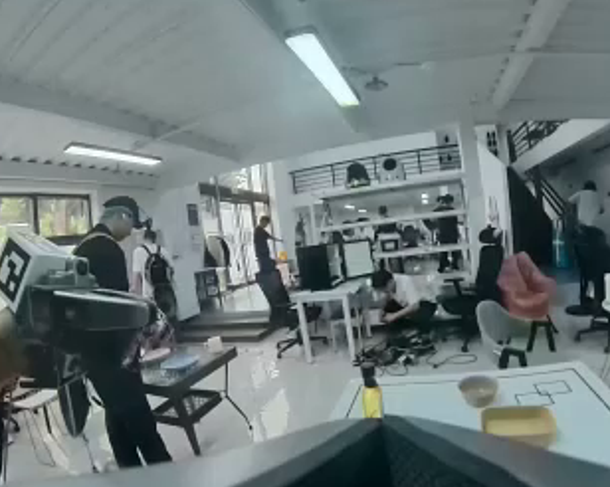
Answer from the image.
Work out which of point 498,335 and the container at 519,420 is closer to the camera. container at 519,420
Could you estimate how far point 204,268 is from the camera, in feet? Number only. 18.9
Could you estimate how far point 549,210 is from the camera, in feet? Number only. 16.9
Point 543,92 and point 573,127: which of them is farther from the lens? point 573,127
Does point 216,244 fall at a range of less than 9.6 ft from the camera? Reply YES or NO. NO
Measure the straight-line distance from point 204,268 to the container at 519,420. Measure in feet. Number only. 19.0
I want to know how far point 139,88 is from the camera. Measure in feet. Number only. 8.3
Point 498,335 and point 139,88: distance, in feet? Number only. 11.5
